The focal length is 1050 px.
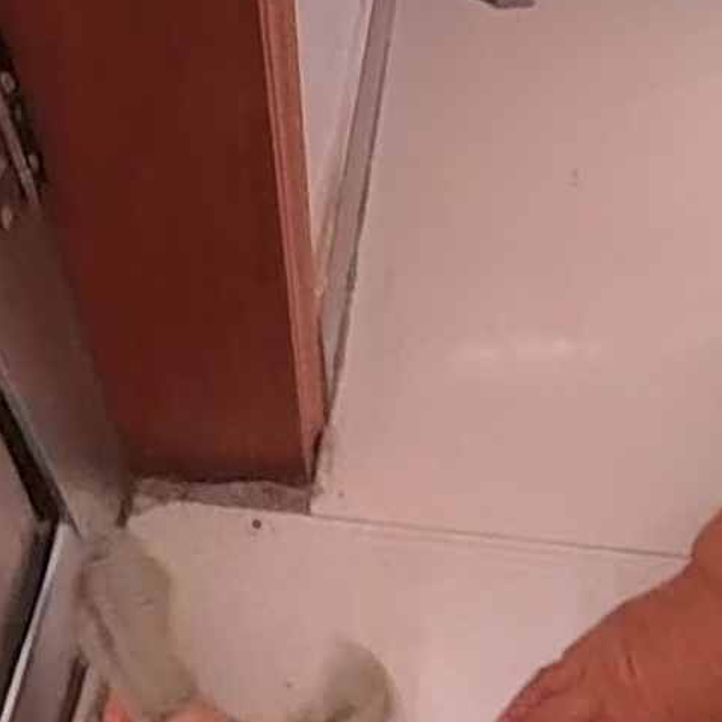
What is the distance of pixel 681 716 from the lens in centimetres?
51.9

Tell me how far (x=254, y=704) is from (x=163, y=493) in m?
0.158

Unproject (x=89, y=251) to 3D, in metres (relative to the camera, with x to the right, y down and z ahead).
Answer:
(-0.176, -0.070, 0.675)

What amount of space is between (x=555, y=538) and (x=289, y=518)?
0.564ft

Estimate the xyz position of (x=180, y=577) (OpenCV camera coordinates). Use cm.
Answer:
(-11.4, 13.7, 65.3)

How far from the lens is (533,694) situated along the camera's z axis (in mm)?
576

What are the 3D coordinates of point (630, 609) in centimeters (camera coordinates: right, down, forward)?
(14.6, 13.5, 56.7)

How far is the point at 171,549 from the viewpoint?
2.182 ft

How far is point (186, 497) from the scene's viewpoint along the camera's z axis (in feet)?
2.272

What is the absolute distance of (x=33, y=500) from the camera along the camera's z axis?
556 millimetres

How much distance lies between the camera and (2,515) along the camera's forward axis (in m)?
0.541

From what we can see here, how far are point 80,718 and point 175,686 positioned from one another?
129 millimetres

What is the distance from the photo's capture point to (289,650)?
62.4cm

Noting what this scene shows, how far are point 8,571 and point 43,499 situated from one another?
1.69 inches

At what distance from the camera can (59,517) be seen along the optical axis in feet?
1.912

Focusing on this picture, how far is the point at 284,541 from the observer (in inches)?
26.42
